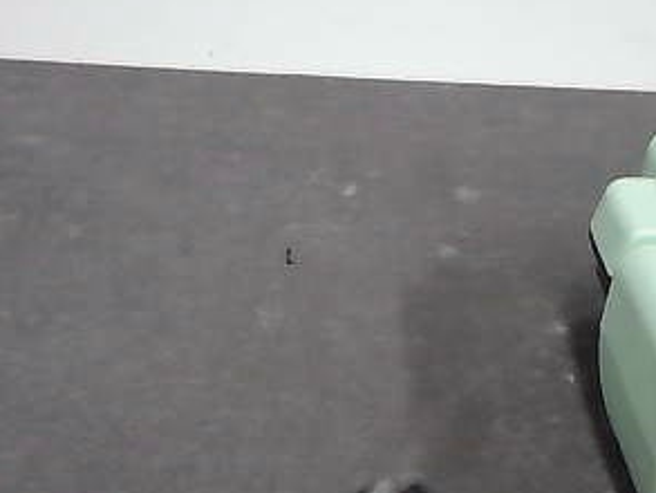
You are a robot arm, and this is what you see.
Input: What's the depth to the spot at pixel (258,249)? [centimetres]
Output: 48.0
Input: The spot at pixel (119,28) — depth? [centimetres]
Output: 70.9
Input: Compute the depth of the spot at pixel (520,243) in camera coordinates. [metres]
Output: 0.494
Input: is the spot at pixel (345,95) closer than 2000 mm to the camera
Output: yes
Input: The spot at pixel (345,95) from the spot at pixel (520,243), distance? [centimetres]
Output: 23.1
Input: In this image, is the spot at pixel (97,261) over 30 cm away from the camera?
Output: yes
